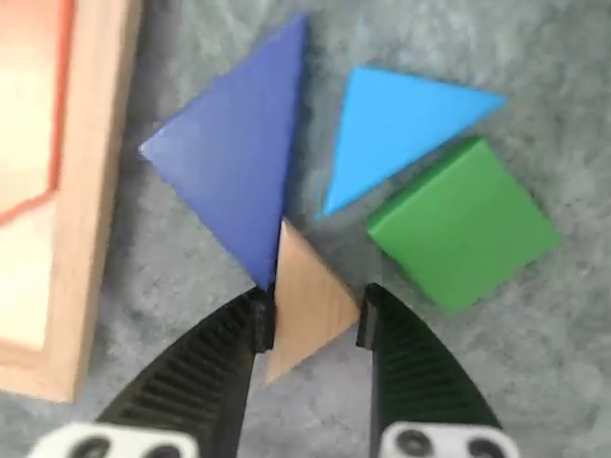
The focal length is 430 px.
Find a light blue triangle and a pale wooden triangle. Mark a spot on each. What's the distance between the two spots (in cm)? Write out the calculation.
Light blue triangle: pixel (391, 118), depth ≈ 9.9 cm
Pale wooden triangle: pixel (307, 301), depth ≈ 11.5 cm
Offset across the image ≈ 4.8 cm
Depth offset = 11.5 - 9.9 = 1.6 cm
Straight-line distance = √(offset across the image² + depth offset²) = √(4.8² + 1.6²) = 5.1 cm
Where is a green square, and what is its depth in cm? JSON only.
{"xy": [463, 224], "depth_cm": 10.8}
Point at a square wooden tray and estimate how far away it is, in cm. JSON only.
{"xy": [96, 191], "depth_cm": 9.9}
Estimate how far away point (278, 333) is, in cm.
11.8
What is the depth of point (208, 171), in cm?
10.0
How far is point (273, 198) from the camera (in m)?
0.10
